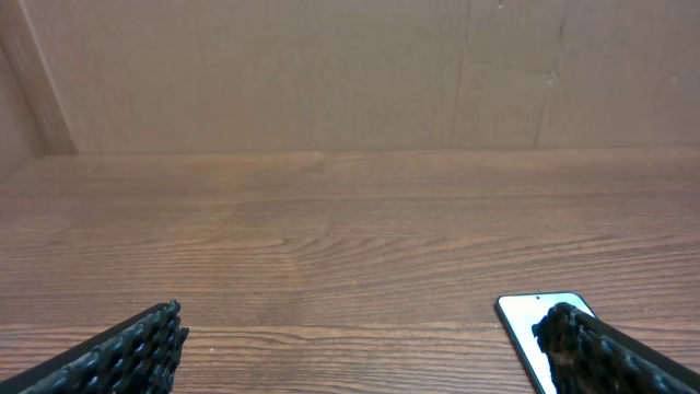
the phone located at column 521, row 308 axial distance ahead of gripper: 16.1 cm.
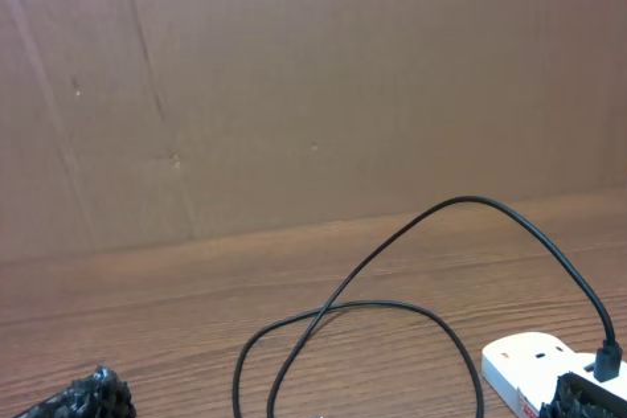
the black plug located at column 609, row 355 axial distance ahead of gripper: 11.6 cm.
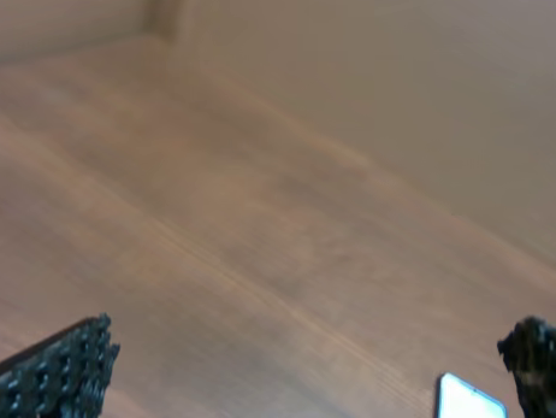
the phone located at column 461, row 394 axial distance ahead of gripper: 20.5 cm.
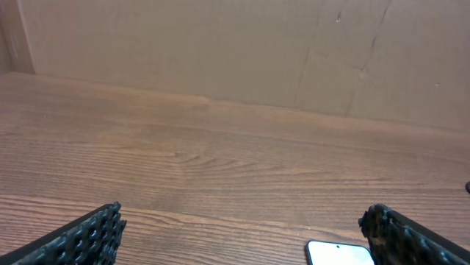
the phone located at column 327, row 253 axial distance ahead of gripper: 11.3 cm.
